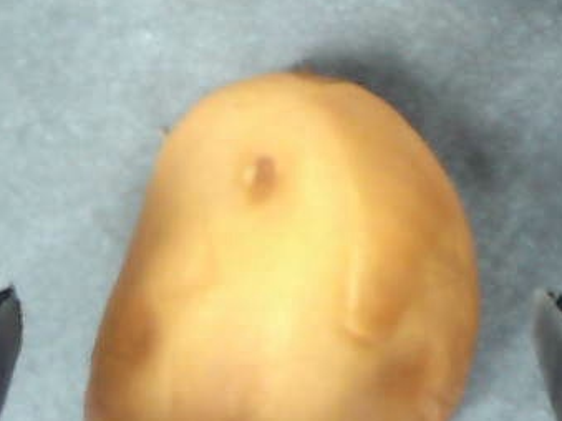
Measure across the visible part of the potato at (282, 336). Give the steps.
Actual size ≈ 5.7 cm
Endpoints: (118, 282), (460, 395)
Size in the image = √((460 - 118)² + (395 - 282)²) = 360 px
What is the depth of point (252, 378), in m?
0.106
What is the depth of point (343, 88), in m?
0.124
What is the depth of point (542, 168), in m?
0.154
